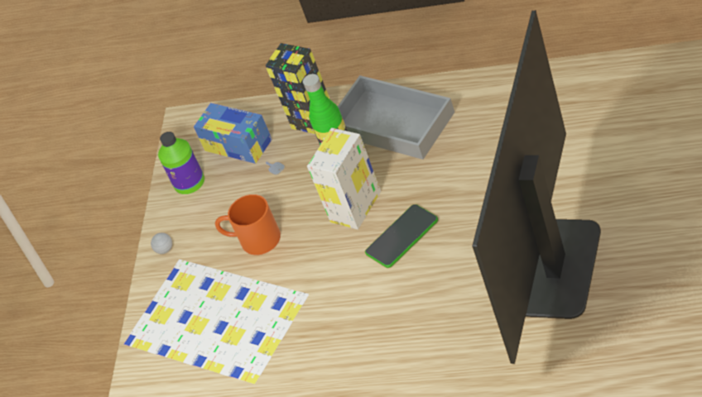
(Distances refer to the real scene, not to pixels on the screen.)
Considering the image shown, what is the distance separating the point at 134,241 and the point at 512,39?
3.806 feet

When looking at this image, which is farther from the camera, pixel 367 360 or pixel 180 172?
pixel 180 172

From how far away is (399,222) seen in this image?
10.879 ft

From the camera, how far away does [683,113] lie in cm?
332.2

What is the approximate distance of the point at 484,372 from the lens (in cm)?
305.3

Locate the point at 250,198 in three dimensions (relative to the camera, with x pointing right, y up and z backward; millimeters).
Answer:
(-192, 1, -3358)

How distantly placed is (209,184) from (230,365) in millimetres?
465

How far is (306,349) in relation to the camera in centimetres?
318.7

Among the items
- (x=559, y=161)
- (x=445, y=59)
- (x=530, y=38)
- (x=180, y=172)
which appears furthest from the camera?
(x=445, y=59)

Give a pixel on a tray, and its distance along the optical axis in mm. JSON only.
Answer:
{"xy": [395, 116], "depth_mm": 3509}

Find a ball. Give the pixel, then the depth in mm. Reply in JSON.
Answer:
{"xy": [161, 243], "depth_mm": 3401}

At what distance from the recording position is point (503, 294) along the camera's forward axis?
287.8 centimetres

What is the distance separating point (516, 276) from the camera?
294.9 cm

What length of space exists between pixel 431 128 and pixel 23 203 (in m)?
1.813

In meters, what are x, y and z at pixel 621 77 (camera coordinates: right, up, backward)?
(0.525, 0.236, -3.424)

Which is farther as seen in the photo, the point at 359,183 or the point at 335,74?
the point at 335,74

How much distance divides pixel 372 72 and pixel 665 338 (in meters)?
2.007

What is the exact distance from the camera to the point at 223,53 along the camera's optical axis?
5069mm

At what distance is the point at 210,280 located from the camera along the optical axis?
11.005 feet
